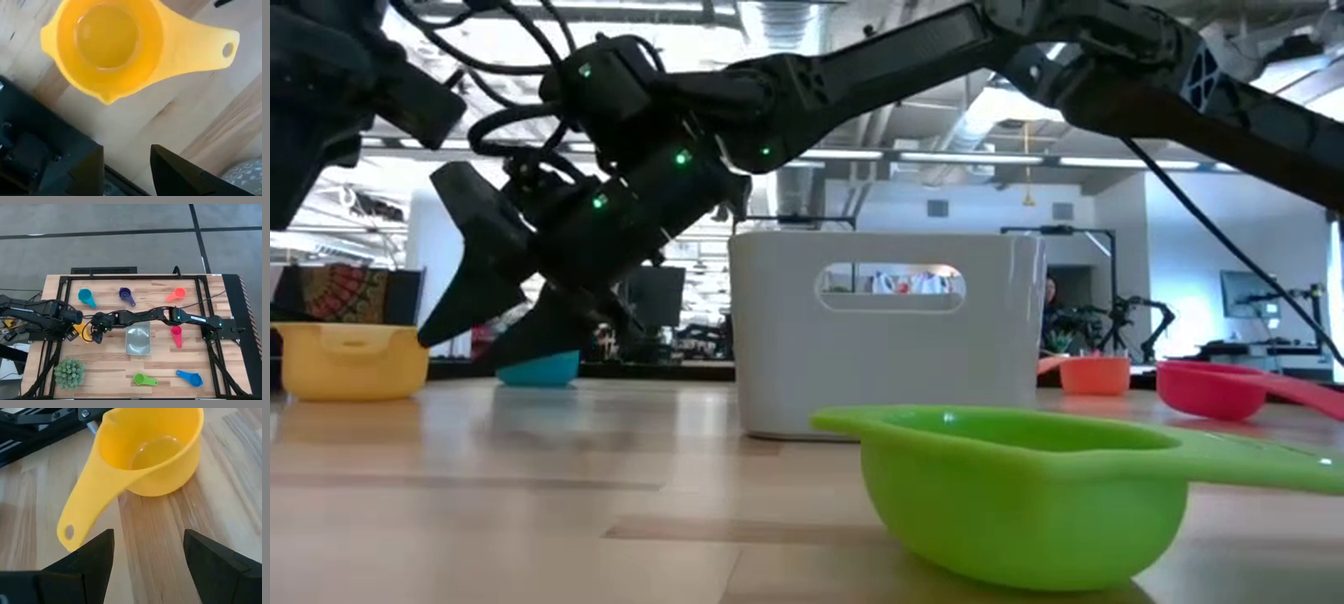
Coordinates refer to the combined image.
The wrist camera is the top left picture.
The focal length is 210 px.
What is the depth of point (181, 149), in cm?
24.1
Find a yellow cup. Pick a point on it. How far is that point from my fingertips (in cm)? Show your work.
Where the fingertips would meet: at (127, 154), depth ≈ 11.0 cm
Yellow cup: at (112, 44), depth ≈ 18.4 cm
Forward = object depth - fingertip depth = 18.4 - 11.0 = 7.4 cm
Right of the fingertips ≈ -0.6 cm
Down from the fingertips ≈ -8.4 cm
Distance = √(forward² + right² + down²) = √(7.4² + (-0.6)² + (-8.4)²) = 11.2 cm
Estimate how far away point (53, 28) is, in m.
0.136
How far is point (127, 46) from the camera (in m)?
0.185
